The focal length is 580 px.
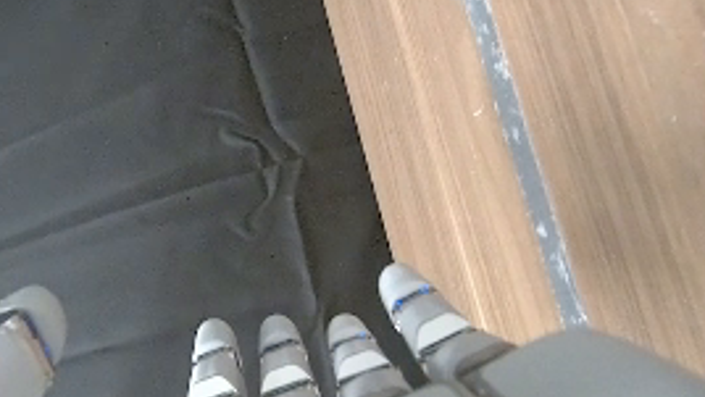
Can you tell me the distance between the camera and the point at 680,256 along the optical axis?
0.195m

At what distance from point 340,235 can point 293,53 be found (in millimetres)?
155

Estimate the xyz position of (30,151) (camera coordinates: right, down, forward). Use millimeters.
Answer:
(-288, -42, 482)

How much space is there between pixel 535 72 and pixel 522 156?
0.116 ft

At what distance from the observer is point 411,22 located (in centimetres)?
36.0

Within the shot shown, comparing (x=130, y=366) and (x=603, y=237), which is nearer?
(x=603, y=237)

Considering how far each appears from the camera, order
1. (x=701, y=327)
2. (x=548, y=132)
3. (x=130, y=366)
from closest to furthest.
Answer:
(x=701, y=327) → (x=548, y=132) → (x=130, y=366)

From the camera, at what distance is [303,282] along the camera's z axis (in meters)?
0.497

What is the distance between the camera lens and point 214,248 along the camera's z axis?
0.484m

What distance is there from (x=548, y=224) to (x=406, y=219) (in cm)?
20.2

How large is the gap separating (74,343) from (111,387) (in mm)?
48

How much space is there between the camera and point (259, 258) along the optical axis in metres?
0.490

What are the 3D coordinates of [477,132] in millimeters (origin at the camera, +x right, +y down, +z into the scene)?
(55, -27, 309)

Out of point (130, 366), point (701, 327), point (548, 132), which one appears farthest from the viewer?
point (130, 366)

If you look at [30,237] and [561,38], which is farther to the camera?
[30,237]

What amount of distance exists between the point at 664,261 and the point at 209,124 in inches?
15.11

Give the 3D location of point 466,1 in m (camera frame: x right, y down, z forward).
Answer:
(0.045, -0.077, 0.290)

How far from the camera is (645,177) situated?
201 millimetres

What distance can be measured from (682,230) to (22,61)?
0.518 metres

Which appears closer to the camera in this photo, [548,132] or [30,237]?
[548,132]

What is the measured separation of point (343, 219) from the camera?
51.8 cm

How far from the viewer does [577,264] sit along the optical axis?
9.76 inches

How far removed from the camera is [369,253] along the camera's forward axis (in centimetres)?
51.7
